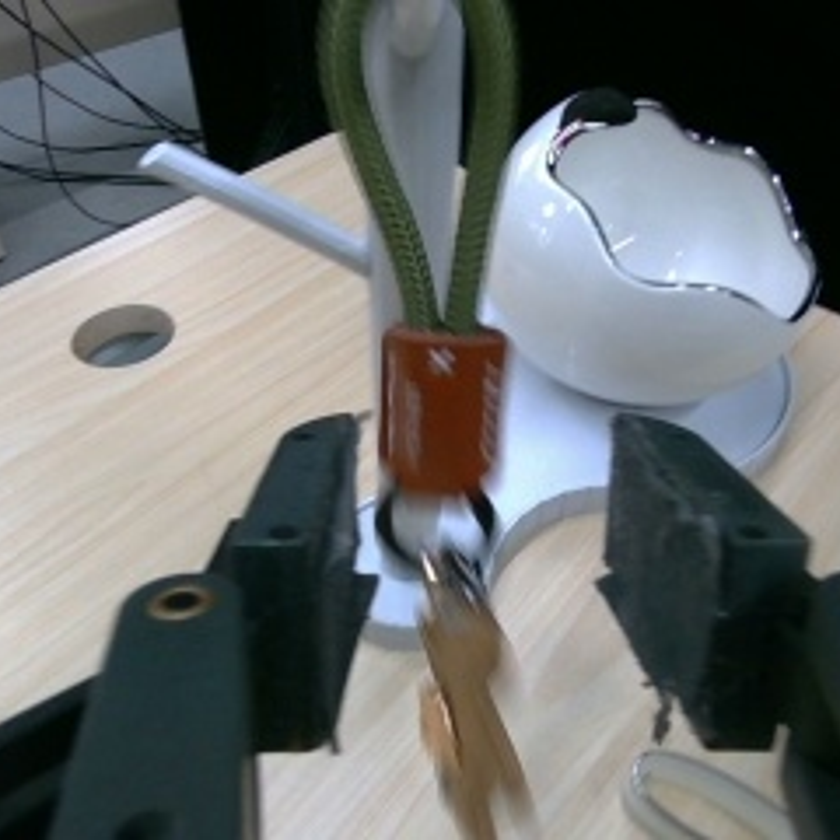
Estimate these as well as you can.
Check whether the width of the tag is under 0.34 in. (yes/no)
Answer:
no
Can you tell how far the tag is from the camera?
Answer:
5.5 in
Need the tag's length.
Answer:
1.2 in
